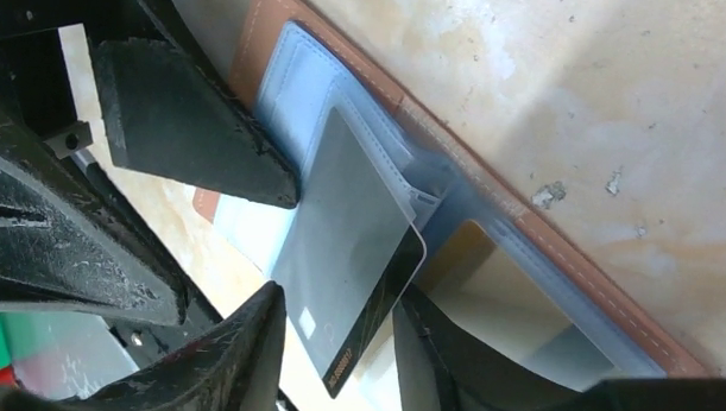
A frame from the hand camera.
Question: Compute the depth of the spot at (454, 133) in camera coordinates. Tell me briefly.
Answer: Roughly 0.133 meters.

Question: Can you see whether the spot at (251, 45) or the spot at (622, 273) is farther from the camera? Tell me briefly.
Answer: The spot at (251, 45) is the more distant one.

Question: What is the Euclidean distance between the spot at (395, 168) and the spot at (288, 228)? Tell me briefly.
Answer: Best guess: 0.060 meters.

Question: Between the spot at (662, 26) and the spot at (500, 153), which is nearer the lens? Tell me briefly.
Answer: That would be the spot at (662, 26).

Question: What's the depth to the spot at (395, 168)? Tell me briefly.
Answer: Close to 0.137 meters.

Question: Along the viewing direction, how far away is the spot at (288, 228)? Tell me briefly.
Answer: The depth is 0.182 meters.

